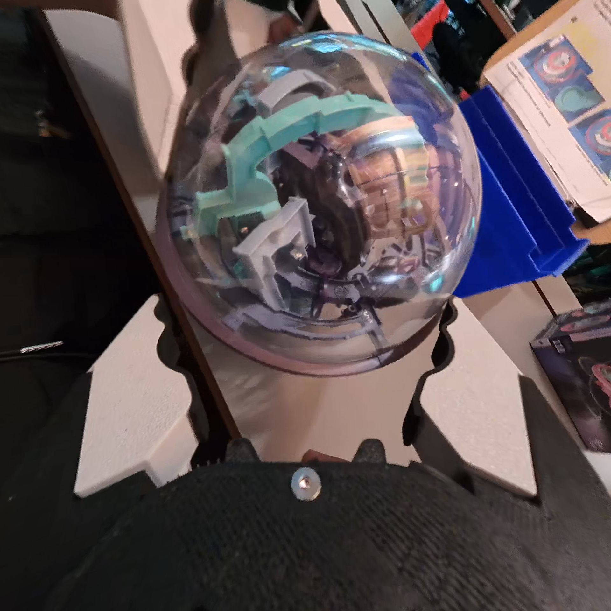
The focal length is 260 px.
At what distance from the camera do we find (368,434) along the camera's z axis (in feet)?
0.691

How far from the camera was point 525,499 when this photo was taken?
51 millimetres

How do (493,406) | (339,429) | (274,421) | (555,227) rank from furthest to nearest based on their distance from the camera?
(555,227), (339,429), (274,421), (493,406)

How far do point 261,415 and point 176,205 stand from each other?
13.9cm

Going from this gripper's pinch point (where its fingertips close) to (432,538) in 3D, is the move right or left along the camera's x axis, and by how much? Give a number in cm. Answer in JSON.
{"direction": "right", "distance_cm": 2.1}

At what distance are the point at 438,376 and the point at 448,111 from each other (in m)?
0.099

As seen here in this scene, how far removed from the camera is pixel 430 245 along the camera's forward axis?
0.339 ft

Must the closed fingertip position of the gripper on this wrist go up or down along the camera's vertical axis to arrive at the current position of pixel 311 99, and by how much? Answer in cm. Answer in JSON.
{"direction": "up", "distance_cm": 5.1}

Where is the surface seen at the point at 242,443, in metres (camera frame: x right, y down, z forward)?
(-0.015, 0.032, 0.059)

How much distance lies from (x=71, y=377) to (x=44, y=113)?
786mm

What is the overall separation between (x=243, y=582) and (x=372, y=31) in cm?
78.1

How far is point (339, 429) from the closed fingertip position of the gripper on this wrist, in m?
0.124

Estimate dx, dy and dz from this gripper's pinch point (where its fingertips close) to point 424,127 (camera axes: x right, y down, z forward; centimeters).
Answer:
(4.2, -4.9, -6.2)

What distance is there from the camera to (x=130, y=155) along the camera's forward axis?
0.194 meters

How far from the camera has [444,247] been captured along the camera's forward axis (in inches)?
3.89

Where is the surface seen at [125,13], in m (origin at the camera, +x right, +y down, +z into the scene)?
(-0.058, -0.094, 0.082)

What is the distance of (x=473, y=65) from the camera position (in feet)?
5.950

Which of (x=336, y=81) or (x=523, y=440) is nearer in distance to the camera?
(x=523, y=440)

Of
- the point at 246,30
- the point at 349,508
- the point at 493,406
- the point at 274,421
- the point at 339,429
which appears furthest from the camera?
the point at 339,429

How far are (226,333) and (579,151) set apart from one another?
55.1cm

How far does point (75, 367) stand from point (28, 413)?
0.040 m

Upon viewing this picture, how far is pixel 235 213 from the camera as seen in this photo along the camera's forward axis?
0.090 metres

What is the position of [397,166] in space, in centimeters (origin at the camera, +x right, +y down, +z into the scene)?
(3.1, -4.7, 8.7)

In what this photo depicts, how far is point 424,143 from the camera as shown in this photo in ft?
0.298

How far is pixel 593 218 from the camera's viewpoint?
367 millimetres

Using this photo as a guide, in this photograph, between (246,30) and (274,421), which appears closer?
(246,30)

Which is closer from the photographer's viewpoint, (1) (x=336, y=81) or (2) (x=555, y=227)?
(1) (x=336, y=81)
